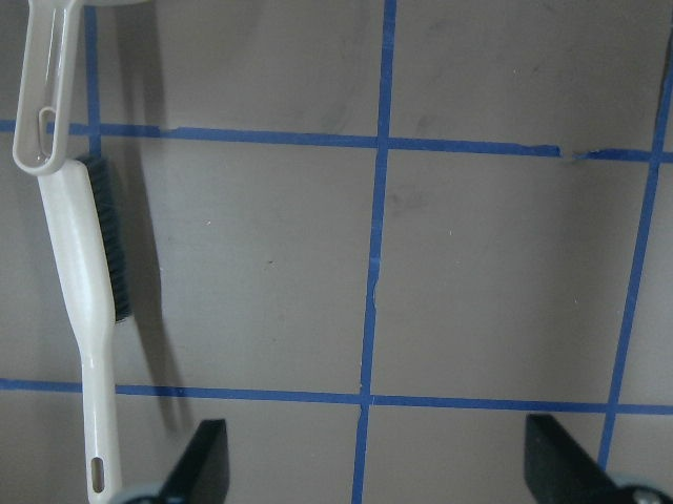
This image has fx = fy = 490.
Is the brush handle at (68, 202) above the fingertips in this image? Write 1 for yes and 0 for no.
1
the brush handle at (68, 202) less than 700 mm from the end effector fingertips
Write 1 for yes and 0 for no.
1
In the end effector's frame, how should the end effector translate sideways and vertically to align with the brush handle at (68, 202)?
left 217 mm, up 77 mm
